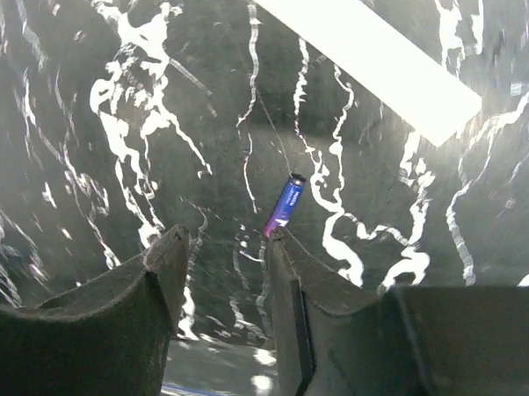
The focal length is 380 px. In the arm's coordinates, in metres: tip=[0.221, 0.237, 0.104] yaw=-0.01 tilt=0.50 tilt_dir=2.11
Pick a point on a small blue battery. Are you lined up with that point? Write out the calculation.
Small blue battery: at (295, 183)
Spot straight below the gripper: (272, 154)
Offset right in the image ≈ 0.014 m
Offset up in the image ≈ -0.018 m
Image right, in the arm's axes = (cos(yaw), sin(yaw)) = (cos(-0.01), sin(-0.01)) = (1.000, -0.010)
Image up, in the arm's axes = (-sin(yaw), cos(yaw)) = (0.010, 1.000)
Move = offset right × image right + offset up × image up = 0.014 × (1.000, -0.010) + (-0.018) × (0.010, 1.000) = (0.014, -0.018) m
Goal = tip + move = (0.221, 0.237) + (0.014, -0.018) = (0.235, 0.219) m
Length of the move = √(0.014² + (-0.018)²) = 0.023 m
Lined up (within 0.02 m)? 0.023 ≥ 0.02, so no
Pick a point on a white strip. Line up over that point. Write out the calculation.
White strip: at (308, 1)
Spot straight below the gripper: (272, 154)
Offset right in the image ≈ 0.016 m
Offset up in the image ≈ 0.083 m
Image right, in the arm's axes = (cos(yaw), sin(yaw)) = (cos(-0.01), sin(-0.01)) = (1.000, -0.010)
Image up, in the arm's axes = (-sin(yaw), cos(yaw)) = (0.010, 1.000)
Move = offset right × image right + offset up × image up = 0.016 × (1.000, -0.010) + 0.083 × (0.010, 1.000) = (0.017, 0.083) m
Goal = tip + move = (0.221, 0.237) + (0.017, 0.083) = (0.238, 0.320) m
Length of the move = √(0.017² + 0.083²) = 0.085 m
Lined up before the move (within 0.02 m)? 0.085 ≥ 0.02, so no
